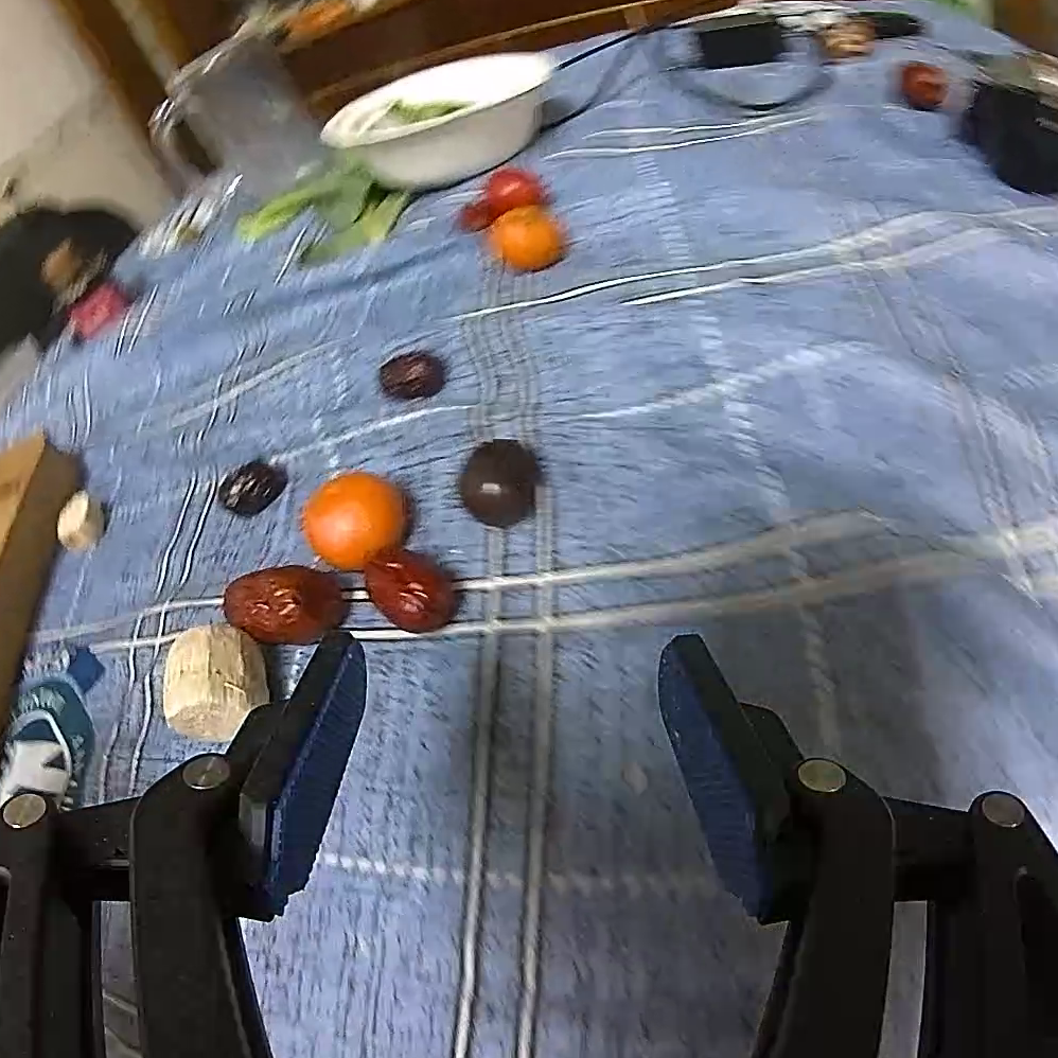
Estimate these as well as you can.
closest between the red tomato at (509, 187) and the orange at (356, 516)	the orange
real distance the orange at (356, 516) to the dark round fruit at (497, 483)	2 inches
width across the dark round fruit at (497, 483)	1 inch
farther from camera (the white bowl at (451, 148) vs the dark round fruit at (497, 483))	the white bowl
